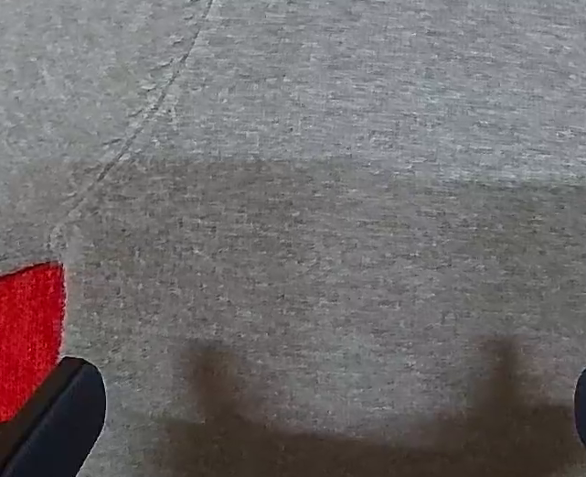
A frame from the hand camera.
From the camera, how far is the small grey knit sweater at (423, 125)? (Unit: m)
0.177 m.
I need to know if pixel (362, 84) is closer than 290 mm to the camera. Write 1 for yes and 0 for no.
1
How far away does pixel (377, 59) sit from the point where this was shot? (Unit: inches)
7.1 in.
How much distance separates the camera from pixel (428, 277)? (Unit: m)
0.172 m.
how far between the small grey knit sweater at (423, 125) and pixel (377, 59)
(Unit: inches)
1.1 in.
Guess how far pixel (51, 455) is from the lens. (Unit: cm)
9.4 cm.
